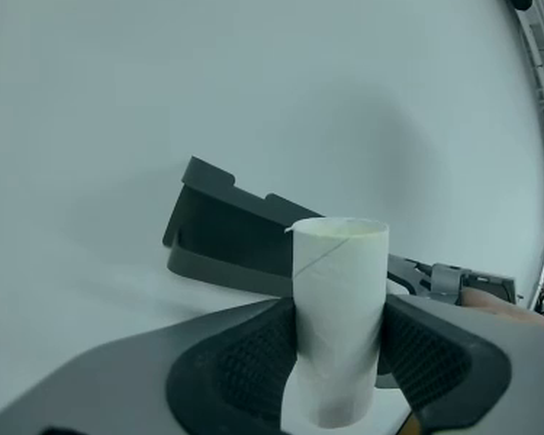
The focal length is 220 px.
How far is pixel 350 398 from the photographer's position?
0.281 ft

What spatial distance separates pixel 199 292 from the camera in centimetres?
26.4

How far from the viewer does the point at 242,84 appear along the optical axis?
0.228 meters

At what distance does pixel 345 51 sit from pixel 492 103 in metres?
0.620

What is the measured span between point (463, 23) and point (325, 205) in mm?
679

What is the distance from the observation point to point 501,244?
581 mm

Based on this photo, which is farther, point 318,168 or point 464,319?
point 318,168

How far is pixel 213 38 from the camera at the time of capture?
0.205m

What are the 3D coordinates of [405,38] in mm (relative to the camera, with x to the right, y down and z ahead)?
(225, -333, 273)

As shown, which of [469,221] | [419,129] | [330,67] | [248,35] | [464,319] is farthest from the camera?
[469,221]

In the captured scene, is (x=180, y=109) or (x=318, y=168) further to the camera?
(x=318, y=168)

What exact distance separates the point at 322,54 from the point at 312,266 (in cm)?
29.3

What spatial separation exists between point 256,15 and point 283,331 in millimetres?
314

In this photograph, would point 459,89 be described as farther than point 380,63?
Yes

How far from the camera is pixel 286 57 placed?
0.233 m

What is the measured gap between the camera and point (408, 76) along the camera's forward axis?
0.292 meters

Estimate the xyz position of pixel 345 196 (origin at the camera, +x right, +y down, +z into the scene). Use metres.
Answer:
(0.106, -0.030, 0.301)

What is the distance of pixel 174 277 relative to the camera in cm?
25.1

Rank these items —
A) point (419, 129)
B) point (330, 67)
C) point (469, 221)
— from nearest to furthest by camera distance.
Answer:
point (330, 67) < point (419, 129) < point (469, 221)

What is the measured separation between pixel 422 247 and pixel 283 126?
0.376 metres

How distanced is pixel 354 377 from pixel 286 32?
0.337m

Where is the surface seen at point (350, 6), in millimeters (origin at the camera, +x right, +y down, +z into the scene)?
(99, -326, 235)

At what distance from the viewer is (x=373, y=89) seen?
10.92 inches
